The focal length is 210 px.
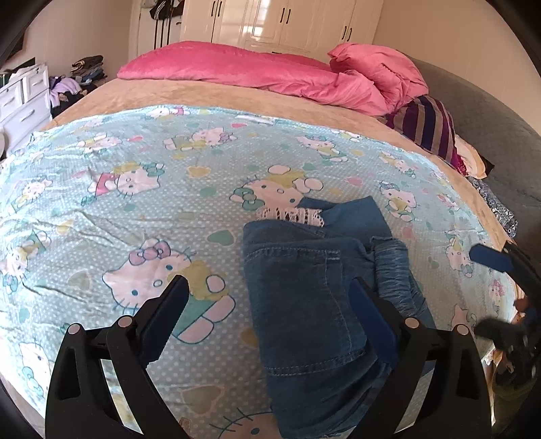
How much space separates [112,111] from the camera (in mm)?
416

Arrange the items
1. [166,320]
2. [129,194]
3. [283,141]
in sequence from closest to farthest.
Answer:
[166,320] → [129,194] → [283,141]

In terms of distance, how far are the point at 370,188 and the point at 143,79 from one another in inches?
44.30

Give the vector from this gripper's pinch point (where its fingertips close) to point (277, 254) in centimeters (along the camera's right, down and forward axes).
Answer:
(0.7, -0.8, 3.4)

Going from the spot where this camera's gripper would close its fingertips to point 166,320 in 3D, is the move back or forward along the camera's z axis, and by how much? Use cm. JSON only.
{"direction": "back", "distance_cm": 5.1}

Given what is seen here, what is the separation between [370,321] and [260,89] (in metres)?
0.854

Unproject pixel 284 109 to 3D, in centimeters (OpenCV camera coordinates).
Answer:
(4.8, -33.1, 54.9)

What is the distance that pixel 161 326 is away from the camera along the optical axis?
74 millimetres

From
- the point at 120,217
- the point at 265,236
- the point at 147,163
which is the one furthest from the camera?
the point at 147,163

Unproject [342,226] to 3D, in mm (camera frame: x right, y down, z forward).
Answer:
(82, 6, 221)

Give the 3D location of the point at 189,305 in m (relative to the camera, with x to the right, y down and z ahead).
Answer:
(-0.069, 0.073, 0.161)

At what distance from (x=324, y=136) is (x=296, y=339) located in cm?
44.7

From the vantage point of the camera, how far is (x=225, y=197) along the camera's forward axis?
0.259m

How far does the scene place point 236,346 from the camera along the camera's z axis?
14.4 cm

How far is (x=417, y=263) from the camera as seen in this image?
23.5 cm

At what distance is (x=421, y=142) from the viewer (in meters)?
0.711

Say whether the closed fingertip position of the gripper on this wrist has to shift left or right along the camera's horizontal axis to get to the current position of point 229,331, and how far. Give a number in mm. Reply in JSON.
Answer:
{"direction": "left", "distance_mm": 32}

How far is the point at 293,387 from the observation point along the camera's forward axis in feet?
0.322

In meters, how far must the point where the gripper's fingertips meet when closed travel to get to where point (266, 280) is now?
0.022

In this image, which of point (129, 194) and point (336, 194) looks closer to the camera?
point (129, 194)

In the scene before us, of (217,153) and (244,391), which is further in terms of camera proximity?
(217,153)

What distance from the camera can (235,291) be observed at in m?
0.179

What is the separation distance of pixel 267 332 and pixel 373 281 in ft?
0.312

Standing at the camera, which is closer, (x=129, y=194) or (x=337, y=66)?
(x=129, y=194)

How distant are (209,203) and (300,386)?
216 mm

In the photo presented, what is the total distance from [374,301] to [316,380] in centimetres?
6.7

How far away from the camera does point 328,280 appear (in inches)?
5.90
